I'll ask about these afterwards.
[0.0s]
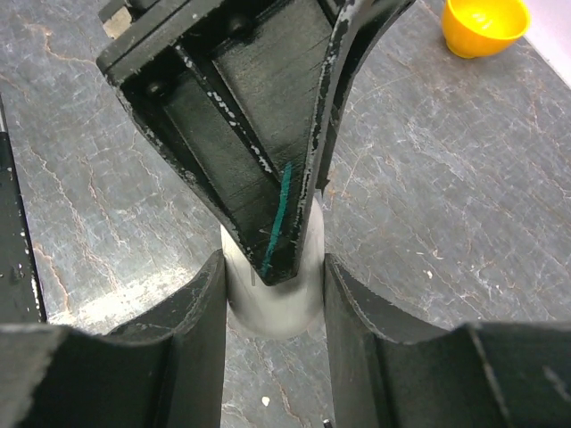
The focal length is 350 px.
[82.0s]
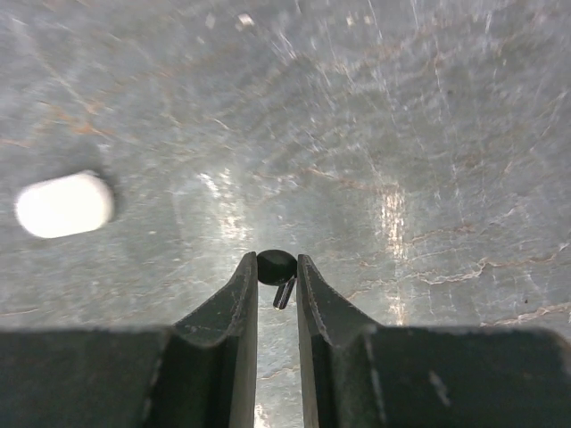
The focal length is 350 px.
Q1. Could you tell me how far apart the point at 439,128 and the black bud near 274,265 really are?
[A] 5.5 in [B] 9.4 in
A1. A

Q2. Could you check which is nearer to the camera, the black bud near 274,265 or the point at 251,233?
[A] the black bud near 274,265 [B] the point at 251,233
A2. A

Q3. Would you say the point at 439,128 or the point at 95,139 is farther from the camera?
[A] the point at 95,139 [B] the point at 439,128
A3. A

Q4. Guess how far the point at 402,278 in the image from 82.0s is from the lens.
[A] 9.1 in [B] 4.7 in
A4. A

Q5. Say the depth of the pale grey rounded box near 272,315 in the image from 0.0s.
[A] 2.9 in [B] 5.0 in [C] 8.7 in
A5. B

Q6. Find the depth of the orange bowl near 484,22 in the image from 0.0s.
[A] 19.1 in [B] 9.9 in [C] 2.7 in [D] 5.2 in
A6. A

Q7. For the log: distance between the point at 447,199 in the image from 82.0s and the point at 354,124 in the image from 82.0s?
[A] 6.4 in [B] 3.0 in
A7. B

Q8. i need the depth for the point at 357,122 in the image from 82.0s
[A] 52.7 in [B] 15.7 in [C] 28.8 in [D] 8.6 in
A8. D

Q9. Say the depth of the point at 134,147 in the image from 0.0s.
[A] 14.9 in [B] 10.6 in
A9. A

